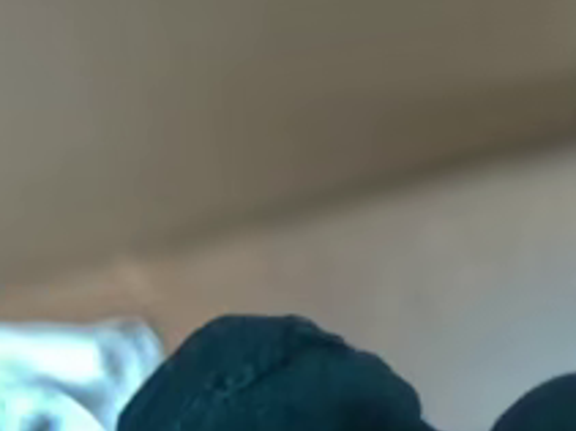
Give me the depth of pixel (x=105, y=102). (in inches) 18.5 in, roughly.
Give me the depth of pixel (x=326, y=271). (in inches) 22.4 in, roughly.
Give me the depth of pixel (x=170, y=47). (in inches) 17.3 in, roughly.
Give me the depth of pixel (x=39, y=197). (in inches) 21.1 in, roughly.
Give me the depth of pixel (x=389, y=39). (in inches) 17.9 in, roughly.
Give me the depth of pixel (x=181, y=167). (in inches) 20.7 in, roughly.
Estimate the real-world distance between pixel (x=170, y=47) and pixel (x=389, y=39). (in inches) Best guess: 4.2 in.
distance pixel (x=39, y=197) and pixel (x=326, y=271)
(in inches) The distance is about 6.8 in.
